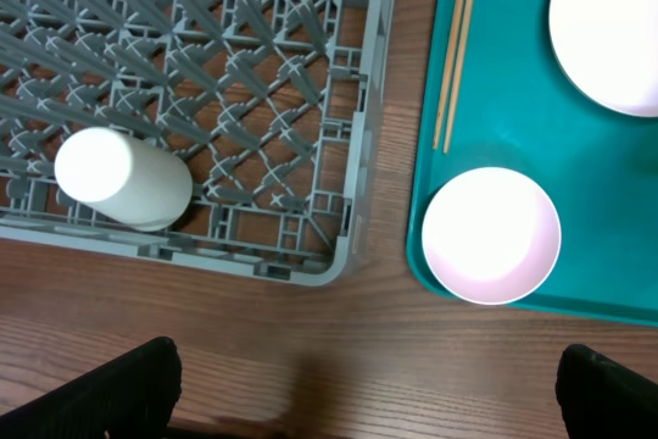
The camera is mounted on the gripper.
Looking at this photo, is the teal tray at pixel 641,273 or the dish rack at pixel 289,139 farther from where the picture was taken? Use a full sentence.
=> In terms of distance to the camera, between the teal tray at pixel 641,273 and the dish rack at pixel 289,139 the larger belongs to the teal tray.
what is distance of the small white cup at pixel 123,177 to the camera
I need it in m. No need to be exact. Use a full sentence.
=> The small white cup at pixel 123,177 is at a depth of 0.28 m.
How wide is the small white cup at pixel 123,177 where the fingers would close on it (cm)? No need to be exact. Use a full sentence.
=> The estimated width of the small white cup at pixel 123,177 is 6 cm.
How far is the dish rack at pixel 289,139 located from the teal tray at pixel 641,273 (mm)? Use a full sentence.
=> The distance separating the dish rack at pixel 289,139 and the teal tray at pixel 641,273 is roughly 354 mm.
